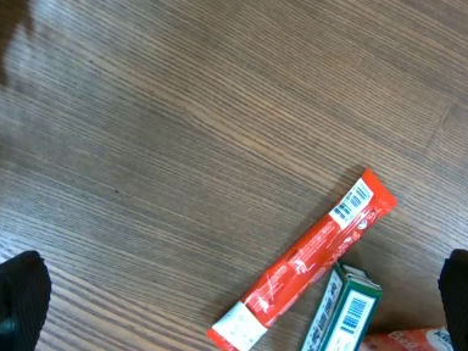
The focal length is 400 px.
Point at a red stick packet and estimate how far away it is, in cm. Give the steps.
Position in the image: (369, 200)
Edges: (287, 251), (316, 279)
Span in the image = sqrt((316 - 287)^2 + (279 - 251)^2) = 40 px
Physical span ≈ 2.7 cm
Depth = focal length * physical span / span in the image = 400 * 2.7 / 40 = 27.0 cm
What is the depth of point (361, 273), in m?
0.267
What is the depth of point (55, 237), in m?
0.248
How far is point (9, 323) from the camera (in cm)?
8.1
